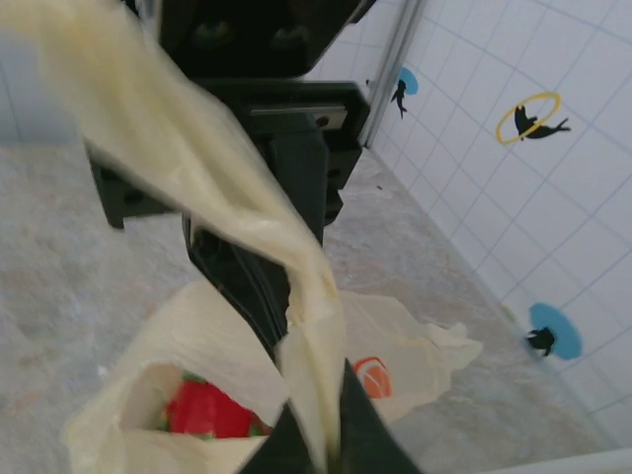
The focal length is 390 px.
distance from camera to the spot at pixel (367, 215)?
70.0 centimeters
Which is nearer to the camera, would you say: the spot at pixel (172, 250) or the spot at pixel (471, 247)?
the spot at pixel (172, 250)
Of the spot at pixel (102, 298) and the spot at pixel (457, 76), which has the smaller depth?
the spot at pixel (102, 298)
